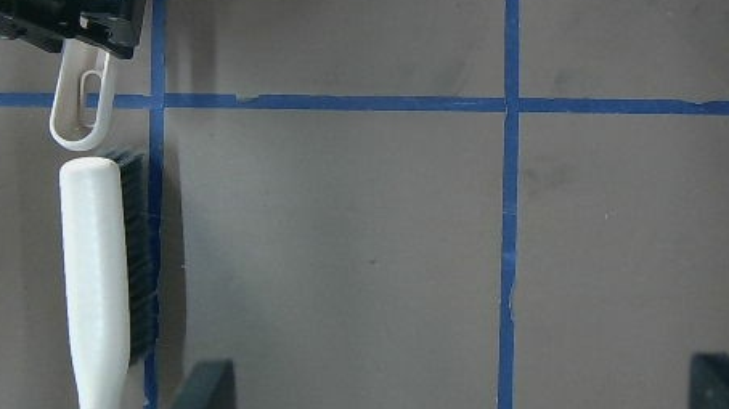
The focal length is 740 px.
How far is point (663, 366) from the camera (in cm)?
50.2
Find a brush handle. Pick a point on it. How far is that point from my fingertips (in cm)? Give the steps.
Where the fingertips would meet: pixel (459, 378), depth ~ 16.0 cm
Brush handle: pixel (90, 180), depth ~ 45.6 cm
Ahead = object depth - fingertip depth = 45.6 - 16.0 = 29.6 cm
Right of the fingertips ~ -20.7 cm
Down from the fingertips ~ -1.0 cm
Distance = sqrt(ahead**2 + right**2 + down**2) = sqrt(29.6**2 + (-20.7)**2 + (-1.0)**2) = 36.1 cm
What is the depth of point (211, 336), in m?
0.511
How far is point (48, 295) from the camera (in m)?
0.514
